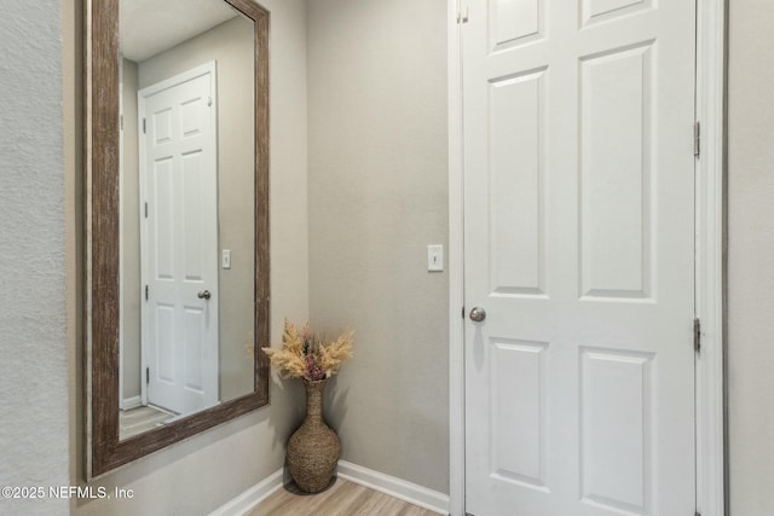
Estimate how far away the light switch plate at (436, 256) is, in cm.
167.4
